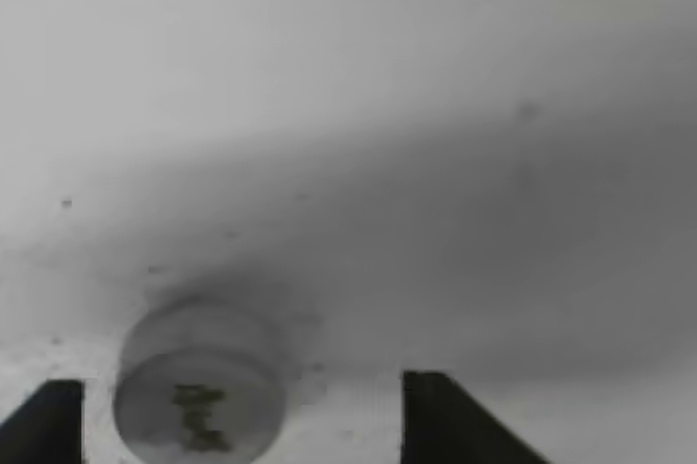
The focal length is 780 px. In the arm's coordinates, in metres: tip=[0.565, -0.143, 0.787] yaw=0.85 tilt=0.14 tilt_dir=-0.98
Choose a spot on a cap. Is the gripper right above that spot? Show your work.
Cap: pixel (200, 405)
Where the gripper would land: (247, 416)
Gap right in the image ~ -0.008 m
Gap up in the image ~ 0.003 m
Image right, in the arm's axes = (cos(yaw), sin(yaw)) = (cos(0.85), sin(0.85)) = (0.660, 0.751)
Image up, in the arm's axes = (-sin(yaw), cos(yaw)) = (-0.751, 0.660)
Move = gap right * image right + gap up * image up = -0.008 * (0.660, 0.751) + 0.003 * (-0.751, 0.660) = (-0.008, -0.004) m
New position = tip + move = (0.565, -0.143) + (-0.008, -0.004) = (0.557, -0.147) m
Length of the move = sqrt((-0.008)**2 + (-0.004)**2) = 0.009 m
Lined up (within 0.02 m)? 0.009 < 0.02, so yes
